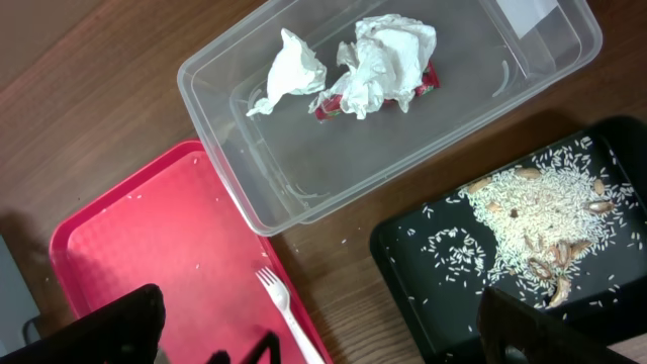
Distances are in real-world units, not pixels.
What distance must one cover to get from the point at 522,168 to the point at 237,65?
322 mm

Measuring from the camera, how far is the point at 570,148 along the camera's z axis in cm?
33.4

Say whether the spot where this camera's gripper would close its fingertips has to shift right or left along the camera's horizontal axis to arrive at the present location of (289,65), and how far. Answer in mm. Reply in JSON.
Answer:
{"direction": "left", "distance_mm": 30}

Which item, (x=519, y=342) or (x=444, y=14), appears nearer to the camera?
(x=519, y=342)

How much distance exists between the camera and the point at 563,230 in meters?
0.333

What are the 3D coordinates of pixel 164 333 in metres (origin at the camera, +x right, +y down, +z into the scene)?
(-0.205, 0.200, 0.427)

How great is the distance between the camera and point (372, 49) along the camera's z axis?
1.077ft

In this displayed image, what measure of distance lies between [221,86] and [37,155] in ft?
1.068

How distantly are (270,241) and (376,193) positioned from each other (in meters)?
0.140

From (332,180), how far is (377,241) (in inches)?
3.40

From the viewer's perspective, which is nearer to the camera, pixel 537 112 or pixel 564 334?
pixel 564 334

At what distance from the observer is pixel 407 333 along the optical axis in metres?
0.366

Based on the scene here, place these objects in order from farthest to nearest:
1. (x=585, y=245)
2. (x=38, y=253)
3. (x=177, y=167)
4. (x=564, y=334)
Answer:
(x=38, y=253) → (x=177, y=167) → (x=585, y=245) → (x=564, y=334)

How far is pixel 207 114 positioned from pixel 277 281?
20.4 cm

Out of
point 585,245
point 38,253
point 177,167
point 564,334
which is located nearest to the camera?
point 564,334

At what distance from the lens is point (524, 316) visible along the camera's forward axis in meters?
0.074

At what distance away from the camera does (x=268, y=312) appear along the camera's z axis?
39.7 cm

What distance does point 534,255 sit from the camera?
339mm

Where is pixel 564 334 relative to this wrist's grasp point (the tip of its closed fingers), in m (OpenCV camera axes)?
(0.049, -0.004, -0.030)

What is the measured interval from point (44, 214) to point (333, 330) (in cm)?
44.1

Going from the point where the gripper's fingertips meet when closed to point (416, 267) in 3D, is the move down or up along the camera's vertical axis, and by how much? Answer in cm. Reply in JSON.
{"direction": "down", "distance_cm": 6.1}

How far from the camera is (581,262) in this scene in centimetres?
33.0

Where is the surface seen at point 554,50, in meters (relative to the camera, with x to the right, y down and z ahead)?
(0.208, -0.116, 0.288)

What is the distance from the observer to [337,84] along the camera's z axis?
0.351 m

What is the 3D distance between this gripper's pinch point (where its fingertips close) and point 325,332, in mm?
323

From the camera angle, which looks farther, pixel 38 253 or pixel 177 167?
pixel 38 253

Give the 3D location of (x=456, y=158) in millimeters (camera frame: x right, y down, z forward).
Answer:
(149, -25, 358)
